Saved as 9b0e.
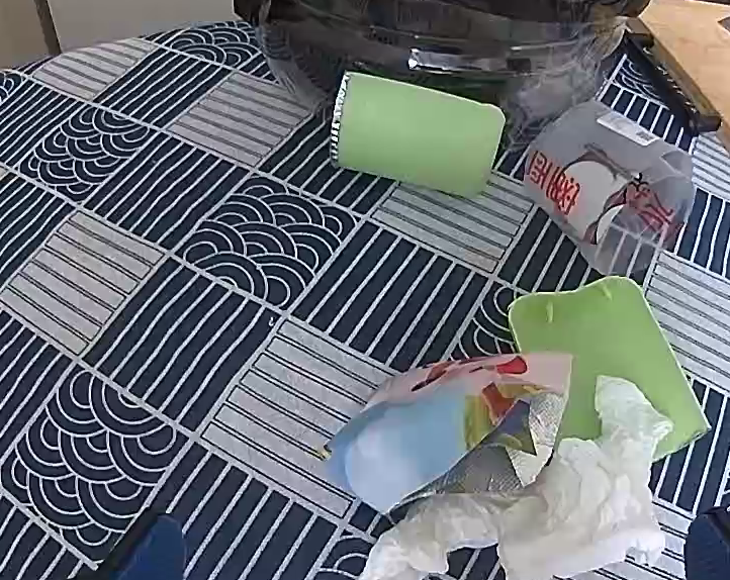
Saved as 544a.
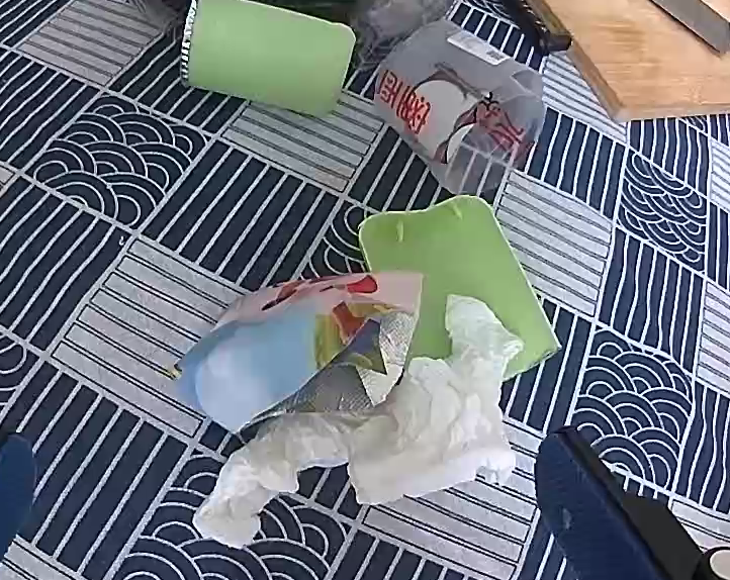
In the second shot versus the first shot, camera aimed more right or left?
Right.
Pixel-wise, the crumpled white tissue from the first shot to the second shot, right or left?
Left.
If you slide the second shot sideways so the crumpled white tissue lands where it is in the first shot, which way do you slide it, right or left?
Right.
